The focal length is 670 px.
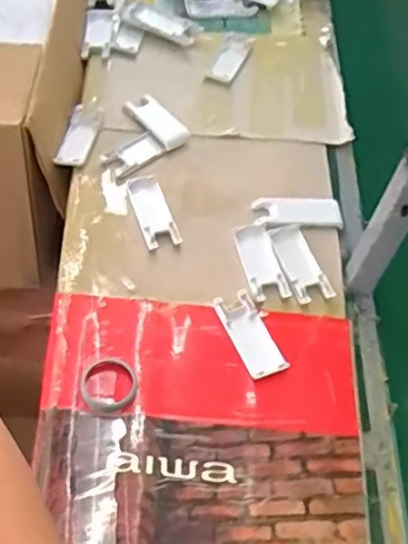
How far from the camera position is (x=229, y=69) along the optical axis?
1005mm

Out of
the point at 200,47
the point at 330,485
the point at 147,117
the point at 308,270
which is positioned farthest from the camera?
the point at 200,47

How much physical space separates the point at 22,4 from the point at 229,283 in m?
0.502

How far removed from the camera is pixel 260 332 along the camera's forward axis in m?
0.735

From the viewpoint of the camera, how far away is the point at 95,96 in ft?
3.040

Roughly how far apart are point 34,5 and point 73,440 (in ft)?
2.042

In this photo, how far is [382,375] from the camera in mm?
739

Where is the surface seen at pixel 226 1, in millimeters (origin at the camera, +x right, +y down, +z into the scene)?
(26, -394, 1081)

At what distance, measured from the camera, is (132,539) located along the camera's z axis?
0.584m

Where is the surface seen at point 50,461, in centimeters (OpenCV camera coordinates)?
(-14.8, 18.4, 61.8)

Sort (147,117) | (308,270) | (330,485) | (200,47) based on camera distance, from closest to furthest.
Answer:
(330,485) < (308,270) < (147,117) < (200,47)

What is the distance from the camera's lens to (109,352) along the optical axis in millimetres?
699

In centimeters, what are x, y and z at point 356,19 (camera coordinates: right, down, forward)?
(29.9, -50.2, 152.0)

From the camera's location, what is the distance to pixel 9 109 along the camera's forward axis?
0.846 meters

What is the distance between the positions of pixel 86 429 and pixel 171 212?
296 mm

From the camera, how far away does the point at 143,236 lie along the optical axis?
780 mm

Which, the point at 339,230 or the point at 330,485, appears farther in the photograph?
the point at 339,230

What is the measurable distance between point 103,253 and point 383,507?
1.315 ft

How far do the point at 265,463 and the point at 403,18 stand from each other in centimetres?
116.7

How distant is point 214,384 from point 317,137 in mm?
396

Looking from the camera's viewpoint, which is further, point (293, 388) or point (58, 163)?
point (58, 163)

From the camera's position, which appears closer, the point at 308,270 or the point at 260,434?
the point at 260,434

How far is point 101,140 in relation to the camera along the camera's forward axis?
878 mm
